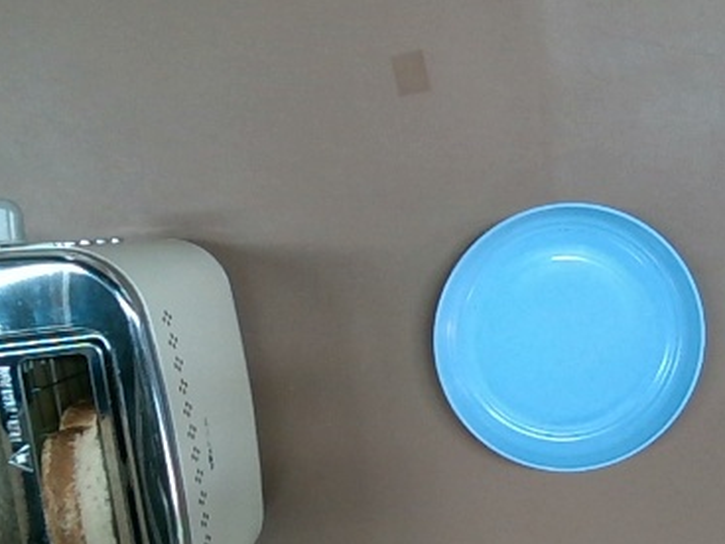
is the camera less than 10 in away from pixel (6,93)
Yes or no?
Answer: no
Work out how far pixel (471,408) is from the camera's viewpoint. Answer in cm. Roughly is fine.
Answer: 56 cm
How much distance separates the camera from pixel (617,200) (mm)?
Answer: 555 mm
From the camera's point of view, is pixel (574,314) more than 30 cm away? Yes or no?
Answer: yes
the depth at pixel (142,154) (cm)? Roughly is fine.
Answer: 59 cm
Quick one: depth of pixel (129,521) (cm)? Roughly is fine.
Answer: 42 cm
